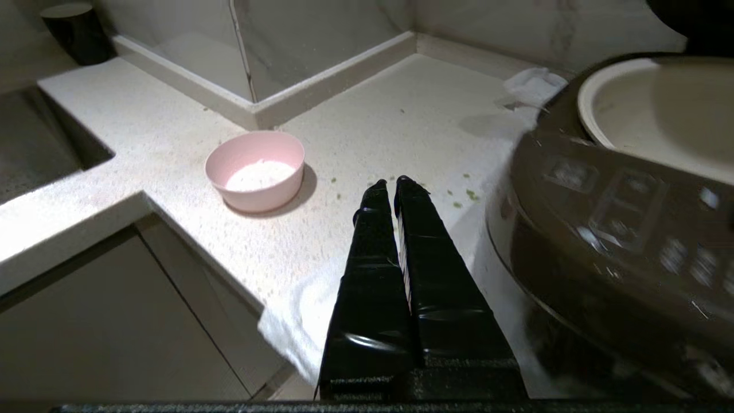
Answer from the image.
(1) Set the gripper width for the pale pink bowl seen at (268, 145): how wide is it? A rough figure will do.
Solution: 12 centimeters.
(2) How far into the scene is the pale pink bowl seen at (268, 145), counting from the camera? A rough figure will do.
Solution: 50 centimeters.
